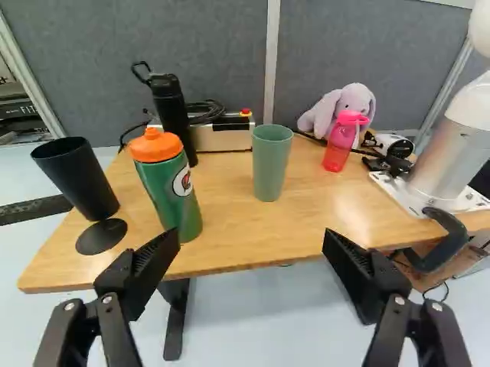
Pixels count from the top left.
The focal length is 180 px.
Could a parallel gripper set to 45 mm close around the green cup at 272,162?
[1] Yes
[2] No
[2]
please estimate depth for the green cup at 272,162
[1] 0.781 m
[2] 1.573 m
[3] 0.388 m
[3]
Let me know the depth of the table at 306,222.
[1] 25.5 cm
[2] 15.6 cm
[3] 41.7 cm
[3]
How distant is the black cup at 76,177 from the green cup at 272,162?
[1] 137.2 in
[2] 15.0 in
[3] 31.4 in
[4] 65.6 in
[2]
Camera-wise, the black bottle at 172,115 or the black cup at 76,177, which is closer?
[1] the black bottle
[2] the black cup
[2]
